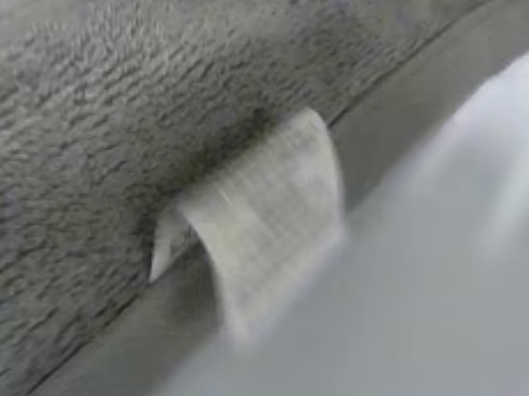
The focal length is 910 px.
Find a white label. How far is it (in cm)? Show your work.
Pixel: (254, 215)
Endpoints: (210, 174), (317, 273)
Size in the image = √((317 − 210)² + (273 − 174)²) = 146 px
True size ≈ 3.2 cm
Depth = focal length × true size ÷ size in the image = 910 × 3.2 ÷ 146 = 19.9 cm
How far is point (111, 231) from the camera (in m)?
0.185
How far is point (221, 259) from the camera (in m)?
0.184
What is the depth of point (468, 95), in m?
0.264
